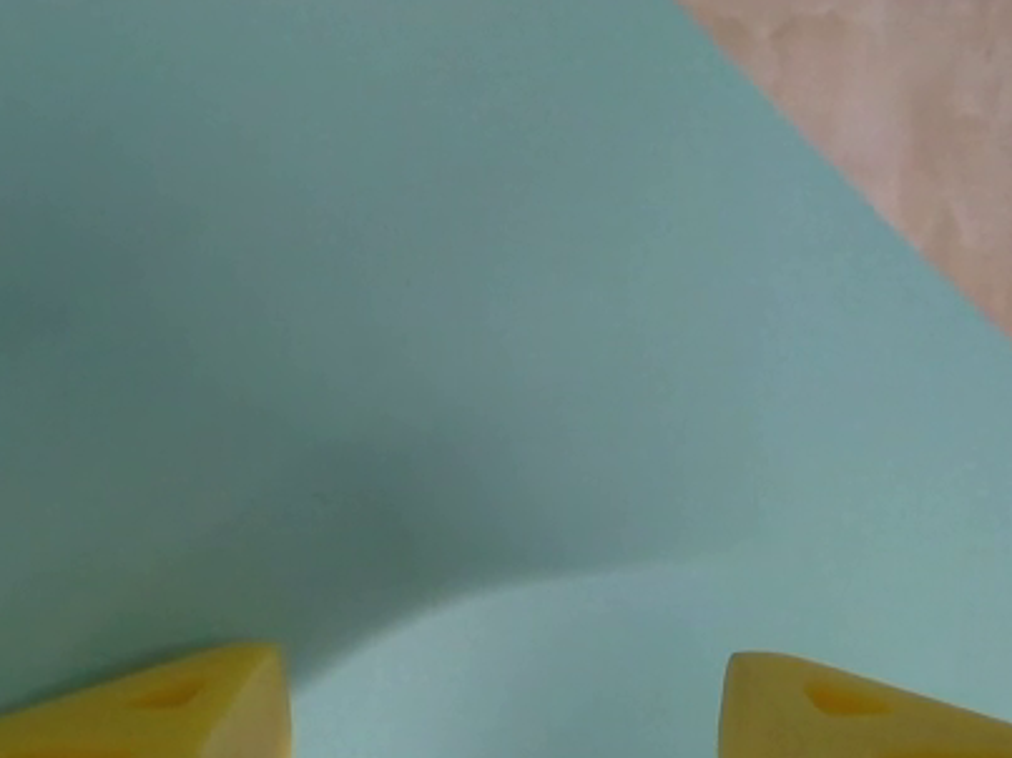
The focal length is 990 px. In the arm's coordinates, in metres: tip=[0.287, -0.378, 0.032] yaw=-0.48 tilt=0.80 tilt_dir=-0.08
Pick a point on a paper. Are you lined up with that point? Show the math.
Paper: pixel (247, 232)
Going straight down, the gripper lands at: (404, 639)
Error right in the image ~ -0.016 m
Error up in the image ~ 0.044 m
Image right, in the arm's axes = (cos(yaw), sin(yaw)) = (cos(-0.48), sin(-0.48)) = (0.887, -0.462)
Image up, in the arm's axes = (-sin(yaw), cos(yaw)) = (0.462, 0.887)
Move = error right * image right + error up * image up = -0.016 * (0.887, -0.462) + 0.044 * (0.462, 0.887) = (0.006, 0.046) m
New position = tip + move = (0.287, -0.378) + (0.006, 0.046) = (0.293, -0.332) m
Distance to move = sqrt(0.006**2 + 0.046**2) = 0.046 m
Lined up (within 0.02 m)? 0.046 >= 0.02, so no
